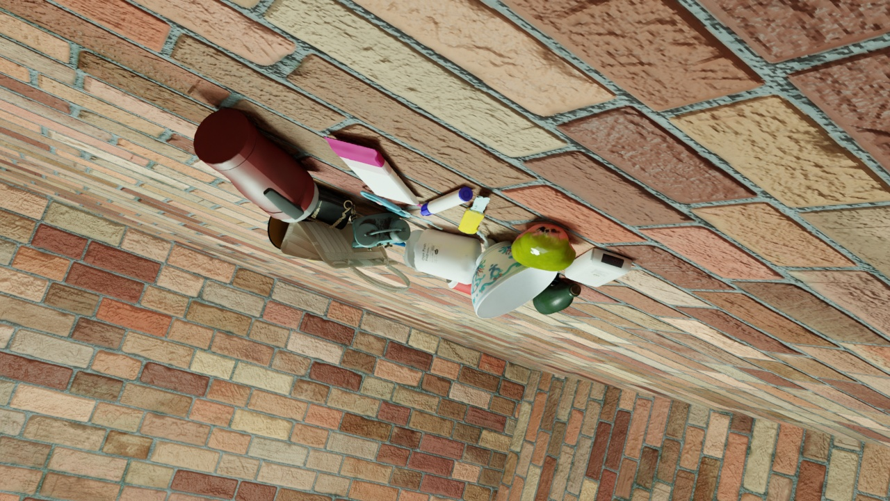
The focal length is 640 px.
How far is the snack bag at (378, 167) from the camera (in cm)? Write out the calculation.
Edge pixels: (325, 138), (418, 203)
Physical span parallel to the image plane ≈ 14.7 cm
Span in the image = √((418 - 325)² + (203 - 138)²) = 113 px
Depth = focal length × physical span / span in the image = 640 × 14.7 / 113 = 83.3 cm
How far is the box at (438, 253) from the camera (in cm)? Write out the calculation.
Edge pixels: (404, 247), (476, 265)
Physical span parallel to the image plane ≈ 12.3 cm
Span in the image = √((476 - 404)² + (265 - 247)²) = 74 px
Depth = focal length × physical span / span in the image = 640 × 12.3 / 74 = 106.4 cm
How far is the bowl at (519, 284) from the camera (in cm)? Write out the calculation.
Edge pixels: (510, 244), (472, 306)
Physical span parallel to the image plane ≈ 11.2 cm
Span in the image = √((510 - 472)² + (306 - 244)²) = 73 px
Depth = focal length × physical span / span in the image = 640 × 11.2 / 73 = 98.2 cm
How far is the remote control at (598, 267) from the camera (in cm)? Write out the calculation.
Edge pixels: (563, 272), (632, 261)
Physical span parallel to the image plane ≈ 10.3 cm
Span in the image = √((632 - 563)² + (272 - 261)²) = 70 px
Depth = focal length × physical span / span in the image = 640 × 10.3 / 70 = 94.2 cm
